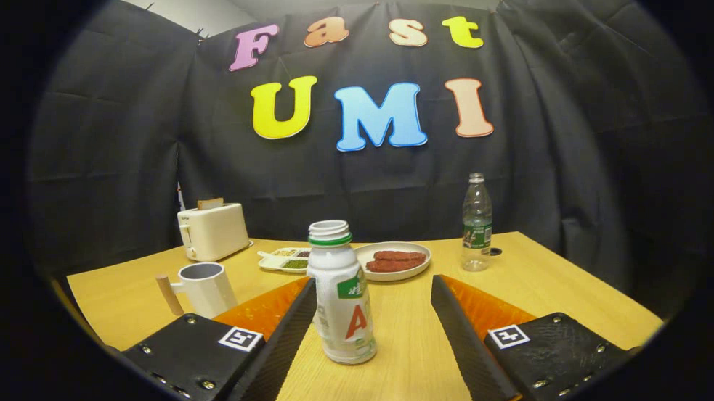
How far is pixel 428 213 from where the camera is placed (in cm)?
81.0

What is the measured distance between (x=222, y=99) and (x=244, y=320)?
1.140 meters

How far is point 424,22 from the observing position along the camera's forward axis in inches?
29.46

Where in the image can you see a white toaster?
(214, 230)

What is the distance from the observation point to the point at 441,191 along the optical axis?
0.797 meters

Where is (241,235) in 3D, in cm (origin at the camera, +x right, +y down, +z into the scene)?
(-35.8, 12.7, 67.2)

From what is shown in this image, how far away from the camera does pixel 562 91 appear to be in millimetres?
595

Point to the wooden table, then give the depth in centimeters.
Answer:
[559, 287], 27.1 centimeters

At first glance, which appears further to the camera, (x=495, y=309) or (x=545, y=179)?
(x=545, y=179)

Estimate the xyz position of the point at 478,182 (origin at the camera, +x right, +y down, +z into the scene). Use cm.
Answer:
(23.7, -3.9, 42.2)

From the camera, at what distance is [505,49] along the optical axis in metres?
0.692

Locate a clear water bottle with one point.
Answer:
(477, 223)

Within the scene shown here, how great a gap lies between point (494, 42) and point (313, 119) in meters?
0.918

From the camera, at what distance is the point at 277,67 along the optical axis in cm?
84.4

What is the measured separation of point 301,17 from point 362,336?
4.511ft

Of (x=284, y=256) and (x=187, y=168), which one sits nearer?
(x=284, y=256)

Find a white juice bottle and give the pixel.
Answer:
(341, 302)

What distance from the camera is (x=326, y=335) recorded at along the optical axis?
0.199m

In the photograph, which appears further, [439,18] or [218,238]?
[439,18]

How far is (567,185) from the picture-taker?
25.29 inches

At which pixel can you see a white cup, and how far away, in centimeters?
[207,287], 25.6 centimeters

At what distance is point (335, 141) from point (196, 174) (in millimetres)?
667
